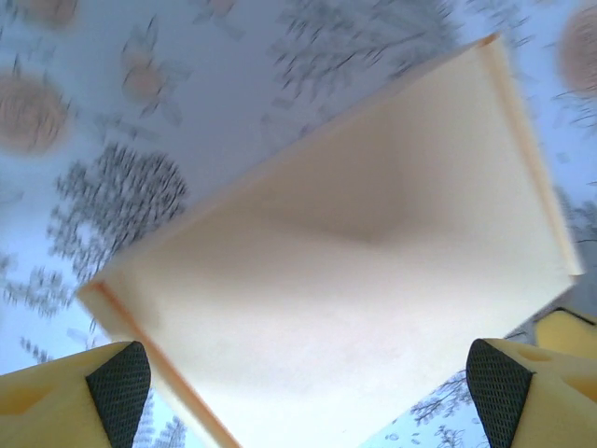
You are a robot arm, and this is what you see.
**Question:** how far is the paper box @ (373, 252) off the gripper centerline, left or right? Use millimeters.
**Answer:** My estimate is 22 mm right.

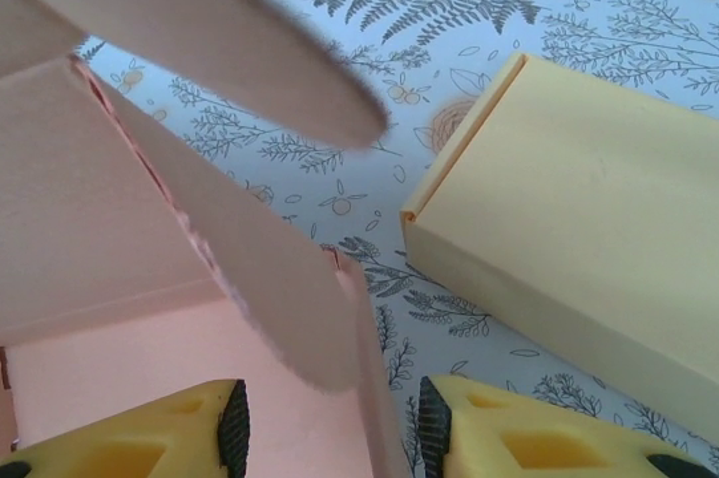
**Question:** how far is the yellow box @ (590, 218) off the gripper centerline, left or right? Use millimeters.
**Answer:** My estimate is 97 mm right.

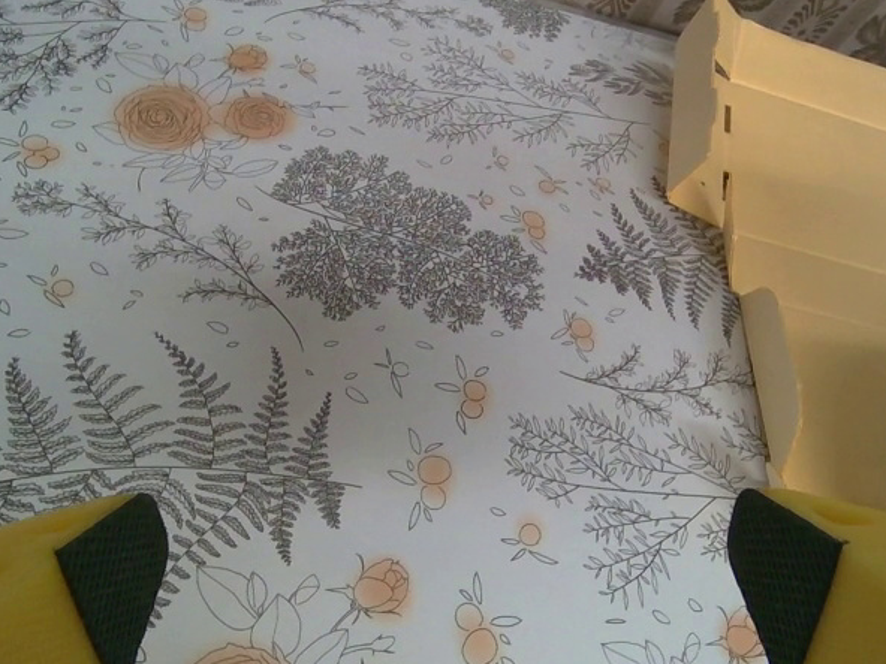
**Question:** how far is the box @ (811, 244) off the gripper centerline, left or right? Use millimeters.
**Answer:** My estimate is 210 mm right.

